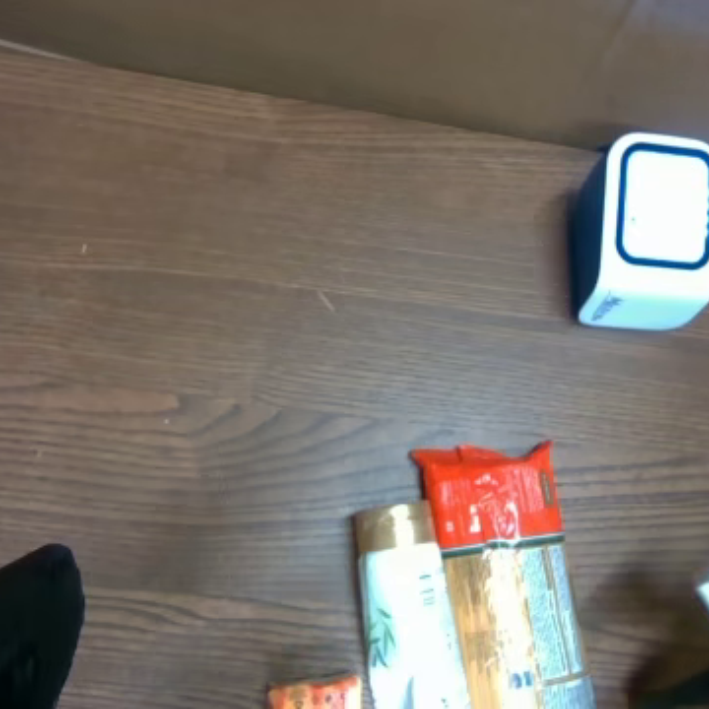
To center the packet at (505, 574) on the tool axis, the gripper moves 5.7 centimeters to the right and 21.8 centimeters down.
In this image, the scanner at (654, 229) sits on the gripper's right.
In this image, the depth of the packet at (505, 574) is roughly 39.0 centimeters.
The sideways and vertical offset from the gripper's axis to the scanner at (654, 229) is 16.9 centimeters to the right and 4.4 centimeters down.
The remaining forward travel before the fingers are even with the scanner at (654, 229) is 36.8 centimeters.
